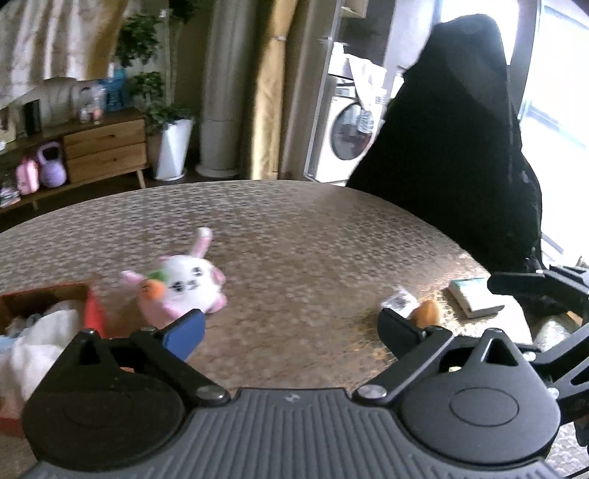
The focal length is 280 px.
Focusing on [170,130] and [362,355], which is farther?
[170,130]

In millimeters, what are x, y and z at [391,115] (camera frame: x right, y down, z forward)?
(333, -435, 812)

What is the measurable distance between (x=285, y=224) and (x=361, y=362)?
32.4 centimetres

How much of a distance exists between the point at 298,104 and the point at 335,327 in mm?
1532

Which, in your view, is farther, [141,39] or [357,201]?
[141,39]

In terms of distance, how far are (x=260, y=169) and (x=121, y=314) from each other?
59.10 inches

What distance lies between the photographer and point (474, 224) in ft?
2.351

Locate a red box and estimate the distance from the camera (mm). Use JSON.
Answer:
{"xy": [94, 313], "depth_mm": 259}

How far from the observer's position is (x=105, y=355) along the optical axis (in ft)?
0.224

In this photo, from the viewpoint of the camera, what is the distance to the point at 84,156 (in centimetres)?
116.0

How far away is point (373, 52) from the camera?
179.9cm

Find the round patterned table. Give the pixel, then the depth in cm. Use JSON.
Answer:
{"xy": [313, 236], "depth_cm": 54.8}

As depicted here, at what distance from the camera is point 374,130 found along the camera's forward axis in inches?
82.71

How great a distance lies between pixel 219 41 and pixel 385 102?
1418mm

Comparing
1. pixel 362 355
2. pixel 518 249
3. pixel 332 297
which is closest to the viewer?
pixel 362 355

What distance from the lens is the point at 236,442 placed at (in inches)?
1.58

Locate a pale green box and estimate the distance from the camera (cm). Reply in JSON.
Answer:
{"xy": [475, 297], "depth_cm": 43.1}

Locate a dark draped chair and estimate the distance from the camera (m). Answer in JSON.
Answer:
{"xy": [460, 147], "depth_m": 0.679}

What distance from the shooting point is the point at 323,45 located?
1.279 meters

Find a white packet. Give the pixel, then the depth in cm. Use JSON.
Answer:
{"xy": [399, 300], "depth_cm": 40.1}

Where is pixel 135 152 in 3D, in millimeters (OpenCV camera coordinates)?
(-928, -552, 1381)

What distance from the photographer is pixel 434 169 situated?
733 mm
